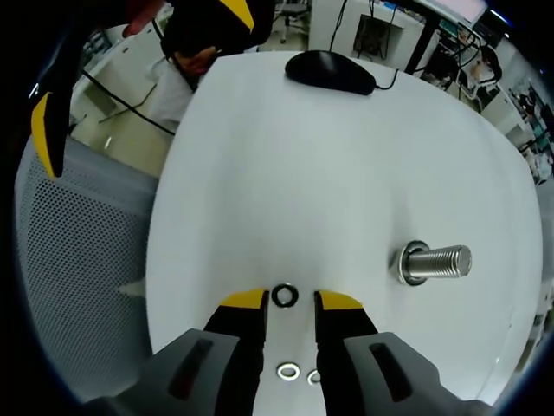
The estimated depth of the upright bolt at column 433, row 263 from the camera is 8.1 centimeters.
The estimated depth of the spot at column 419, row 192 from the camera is 14.2 centimeters.
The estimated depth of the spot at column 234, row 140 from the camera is 16.0 centimeters.
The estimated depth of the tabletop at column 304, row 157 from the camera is 15.3 centimeters.
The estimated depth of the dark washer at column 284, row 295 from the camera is 12.4 centimeters.
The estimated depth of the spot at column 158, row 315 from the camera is 11.9 centimeters.
